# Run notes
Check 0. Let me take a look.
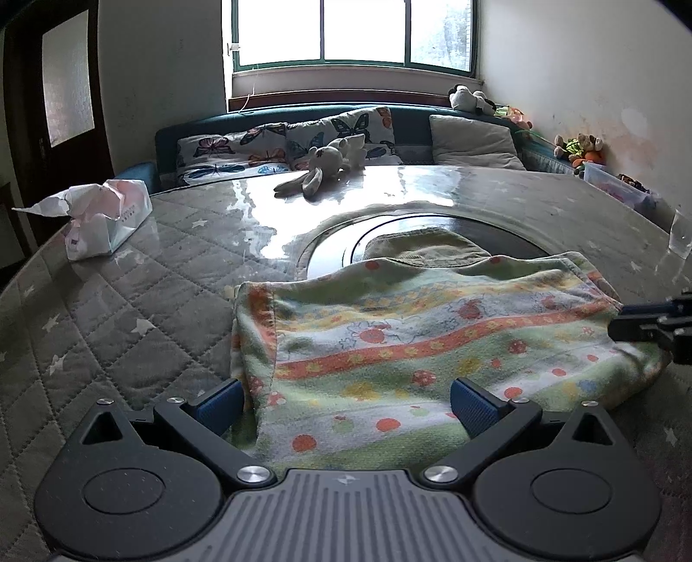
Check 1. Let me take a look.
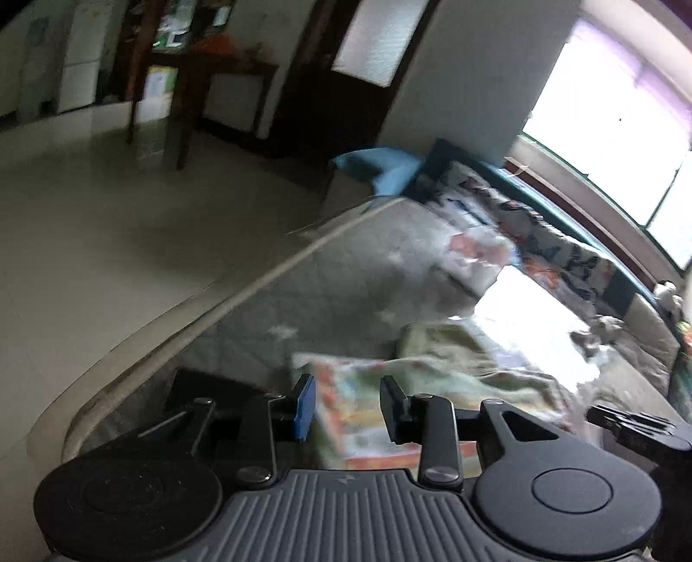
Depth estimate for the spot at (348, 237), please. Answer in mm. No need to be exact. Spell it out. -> three hundred eighty-five millimetres
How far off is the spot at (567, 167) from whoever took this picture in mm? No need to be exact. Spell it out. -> one thousand eight hundred forty-five millimetres
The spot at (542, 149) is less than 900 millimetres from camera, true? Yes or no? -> no
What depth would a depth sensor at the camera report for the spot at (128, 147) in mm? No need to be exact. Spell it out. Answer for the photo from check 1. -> one thousand five hundred fifty-six millimetres
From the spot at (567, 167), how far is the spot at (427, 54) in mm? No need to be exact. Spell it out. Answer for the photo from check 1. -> one thousand three hundred eighty-eight millimetres
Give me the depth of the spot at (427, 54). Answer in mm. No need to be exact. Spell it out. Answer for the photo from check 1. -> one thousand two hundred sixty-three millimetres
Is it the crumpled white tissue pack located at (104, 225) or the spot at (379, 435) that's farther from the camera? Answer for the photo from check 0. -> the crumpled white tissue pack located at (104, 225)
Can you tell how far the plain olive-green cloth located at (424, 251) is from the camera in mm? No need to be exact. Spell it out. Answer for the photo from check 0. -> two hundred seventy-one millimetres
